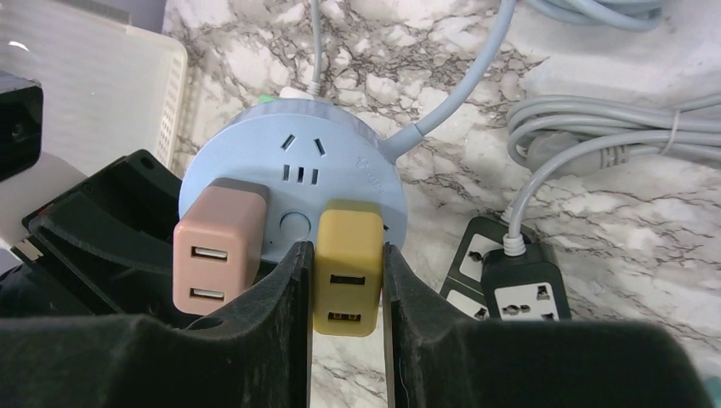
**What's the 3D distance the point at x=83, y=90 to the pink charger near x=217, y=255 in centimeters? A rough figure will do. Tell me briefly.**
Straight line: 49 cm.

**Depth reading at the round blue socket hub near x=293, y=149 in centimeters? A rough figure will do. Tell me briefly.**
It's 15 cm away.

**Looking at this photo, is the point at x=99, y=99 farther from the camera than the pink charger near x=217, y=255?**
yes

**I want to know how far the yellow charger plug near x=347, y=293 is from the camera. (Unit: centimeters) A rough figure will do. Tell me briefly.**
Somewhere near 14 cm.

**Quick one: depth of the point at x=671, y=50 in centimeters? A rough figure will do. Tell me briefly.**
Approximately 24 cm.

